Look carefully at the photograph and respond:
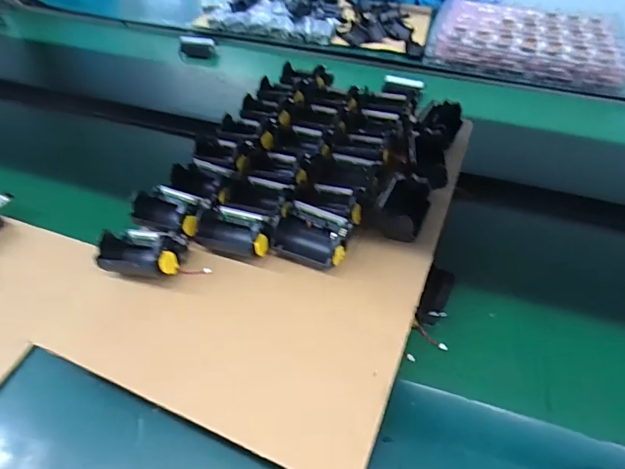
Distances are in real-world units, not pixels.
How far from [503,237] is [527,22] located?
574 mm

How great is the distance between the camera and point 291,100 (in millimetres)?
560

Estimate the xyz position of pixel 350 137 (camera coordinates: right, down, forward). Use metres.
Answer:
(0.049, -0.126, 0.553)

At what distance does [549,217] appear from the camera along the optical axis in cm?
59.1

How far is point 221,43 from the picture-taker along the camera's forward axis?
2.878 ft

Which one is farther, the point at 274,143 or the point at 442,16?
the point at 442,16

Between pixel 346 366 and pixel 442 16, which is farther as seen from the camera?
pixel 442 16

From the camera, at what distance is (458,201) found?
590 mm

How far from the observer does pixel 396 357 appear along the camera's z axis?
358 mm

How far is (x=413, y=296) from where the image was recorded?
0.404 m

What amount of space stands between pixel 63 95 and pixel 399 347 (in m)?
0.930

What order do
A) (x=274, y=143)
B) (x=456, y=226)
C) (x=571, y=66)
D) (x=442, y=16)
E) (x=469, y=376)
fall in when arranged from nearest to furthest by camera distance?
(x=469, y=376) → (x=274, y=143) → (x=456, y=226) → (x=571, y=66) → (x=442, y=16)

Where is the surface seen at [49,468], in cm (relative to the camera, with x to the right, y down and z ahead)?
(-21.5, 19.1, 34.8)

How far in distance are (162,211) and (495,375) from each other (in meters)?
0.381

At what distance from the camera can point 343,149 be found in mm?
511

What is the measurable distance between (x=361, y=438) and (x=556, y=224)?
0.445 meters

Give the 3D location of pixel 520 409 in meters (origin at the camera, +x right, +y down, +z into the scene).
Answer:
(0.191, 0.161, 0.392)

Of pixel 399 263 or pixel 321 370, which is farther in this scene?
pixel 399 263

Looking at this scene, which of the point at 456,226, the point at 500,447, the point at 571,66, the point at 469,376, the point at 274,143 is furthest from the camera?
the point at 571,66

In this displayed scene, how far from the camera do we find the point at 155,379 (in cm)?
33.8

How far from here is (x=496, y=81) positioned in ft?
2.657

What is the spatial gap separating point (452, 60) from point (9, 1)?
38.54 inches

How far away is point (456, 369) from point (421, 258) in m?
0.112
